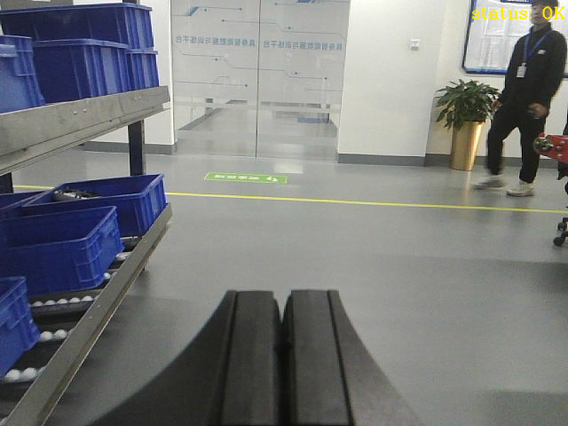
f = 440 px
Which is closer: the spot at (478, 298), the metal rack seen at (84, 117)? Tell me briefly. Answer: The metal rack seen at (84, 117), it seems.
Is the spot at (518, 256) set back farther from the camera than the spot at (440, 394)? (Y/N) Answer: Y
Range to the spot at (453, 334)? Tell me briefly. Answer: 1.75 metres or so.
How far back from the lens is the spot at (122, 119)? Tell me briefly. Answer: That's 1.36 metres.
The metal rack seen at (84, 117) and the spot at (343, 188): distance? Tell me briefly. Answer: Approximately 2.87 metres.
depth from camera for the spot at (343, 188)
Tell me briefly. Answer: That's 3.74 metres.
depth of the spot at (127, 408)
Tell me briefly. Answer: Close to 0.07 metres.
